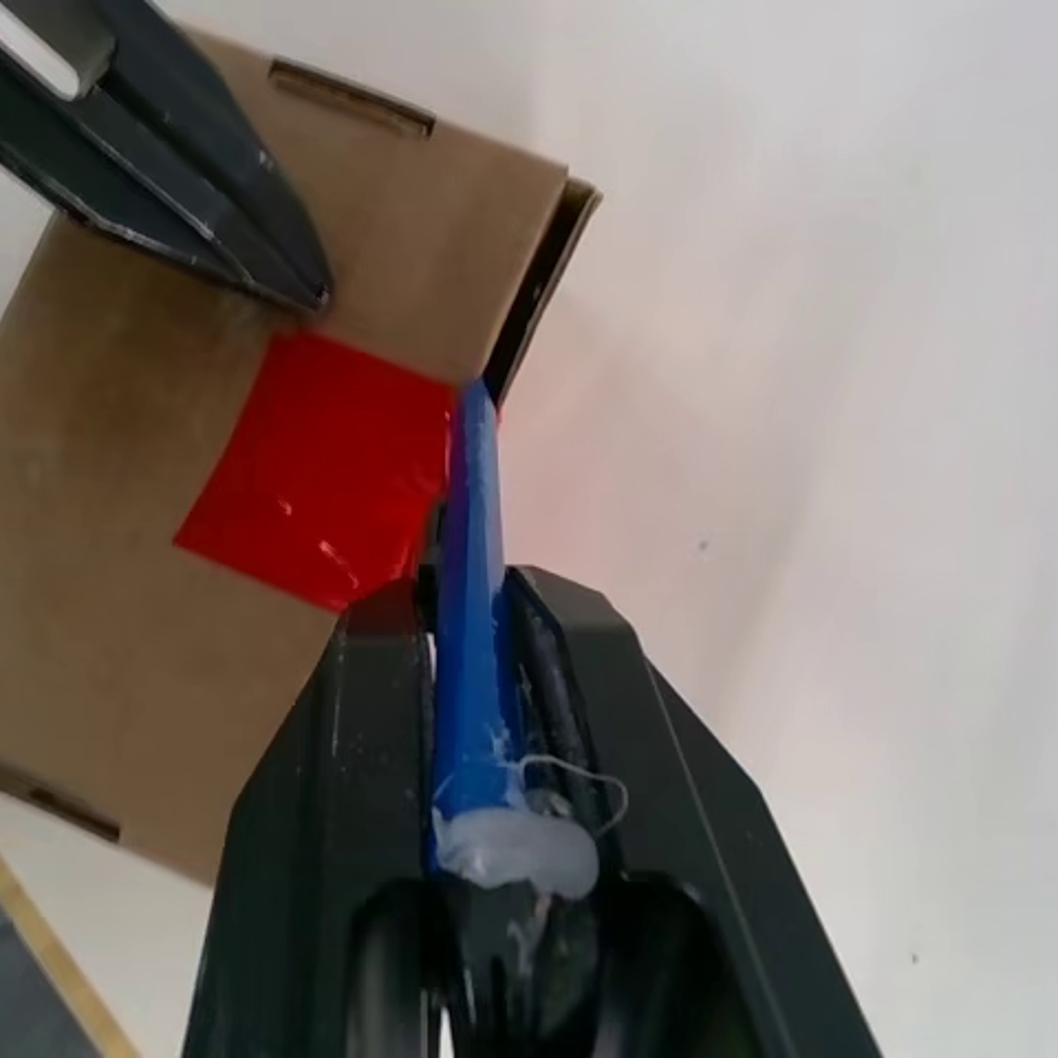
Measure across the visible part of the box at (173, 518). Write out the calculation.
True span ≈ 13.1 cm
Edges: (36, 804), (378, 97)
Span in pixels = √((378 − 36)² + (804 − 97)²) = 785 px
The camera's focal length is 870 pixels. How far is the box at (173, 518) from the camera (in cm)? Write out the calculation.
Depth = focal length × true span ÷ span in pixels = 870 × 13.1 ÷ 785 = 14.5 cm
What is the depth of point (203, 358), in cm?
14.5
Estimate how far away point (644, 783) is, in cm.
6.2
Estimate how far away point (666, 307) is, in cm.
21.7
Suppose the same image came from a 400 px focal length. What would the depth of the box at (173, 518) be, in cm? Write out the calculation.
Depth = focal length × true span ÷ span in pixels = 400 × 13.1 ÷ 785 = 6.7 cm
